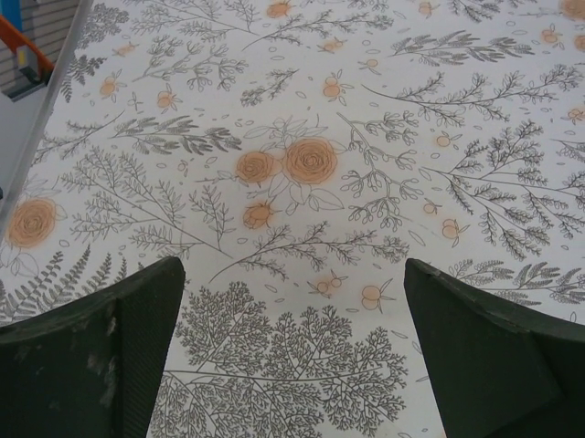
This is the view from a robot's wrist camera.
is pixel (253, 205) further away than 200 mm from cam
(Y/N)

Y

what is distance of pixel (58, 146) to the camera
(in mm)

296 mm

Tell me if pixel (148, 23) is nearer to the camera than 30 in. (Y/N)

Y

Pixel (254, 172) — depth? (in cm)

26.6 cm

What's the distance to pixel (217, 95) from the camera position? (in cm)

29.7 cm

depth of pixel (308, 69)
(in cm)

29.6 cm

